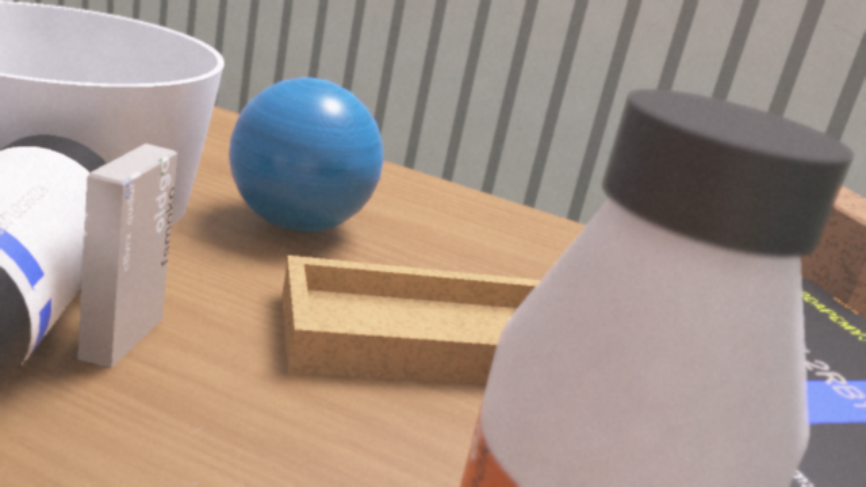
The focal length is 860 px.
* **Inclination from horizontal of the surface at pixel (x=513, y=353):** 68°
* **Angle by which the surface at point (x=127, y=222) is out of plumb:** 0°
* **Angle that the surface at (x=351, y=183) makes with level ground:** 90°
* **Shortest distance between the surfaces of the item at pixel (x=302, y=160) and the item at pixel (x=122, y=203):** 74 mm
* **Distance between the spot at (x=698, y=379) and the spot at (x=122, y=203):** 180 mm
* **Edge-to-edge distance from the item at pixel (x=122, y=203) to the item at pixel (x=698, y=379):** 137 mm
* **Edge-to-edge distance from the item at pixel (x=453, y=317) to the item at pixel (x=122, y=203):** 41 mm
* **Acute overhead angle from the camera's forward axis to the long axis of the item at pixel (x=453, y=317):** 74°
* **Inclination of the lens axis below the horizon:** 22°
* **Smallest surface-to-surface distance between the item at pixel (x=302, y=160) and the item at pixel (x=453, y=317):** 37 mm
